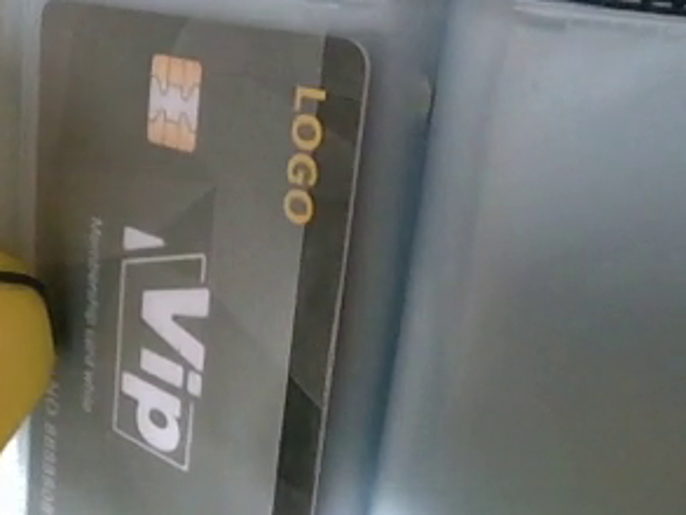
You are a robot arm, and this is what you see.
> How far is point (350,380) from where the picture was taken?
approximately 108 mm
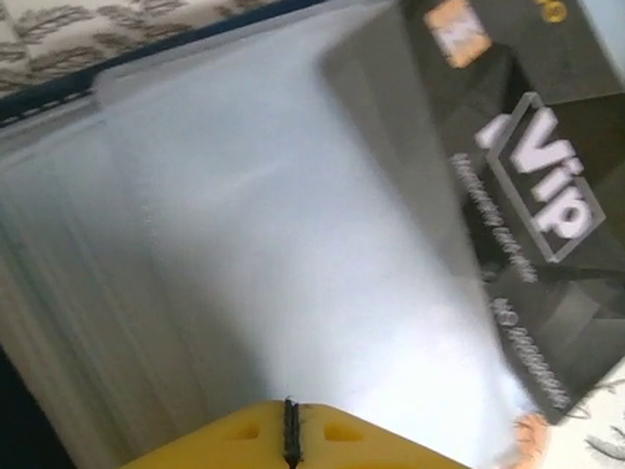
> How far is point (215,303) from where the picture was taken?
approximately 91 mm
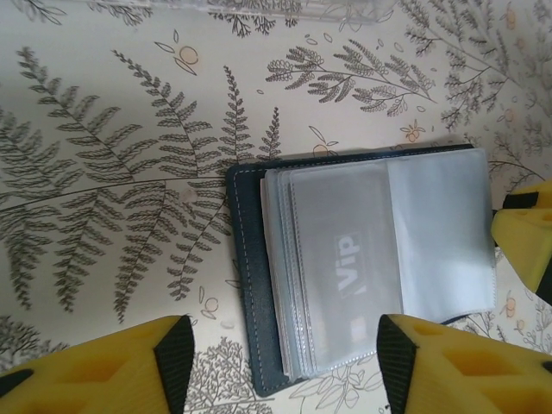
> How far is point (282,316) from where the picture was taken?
approximately 147 mm
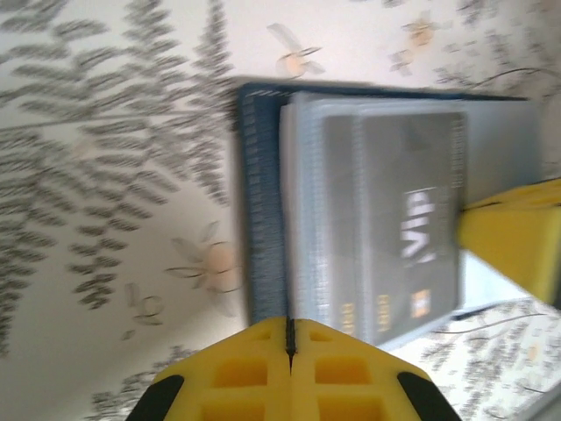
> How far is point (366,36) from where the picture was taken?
approximately 125 mm
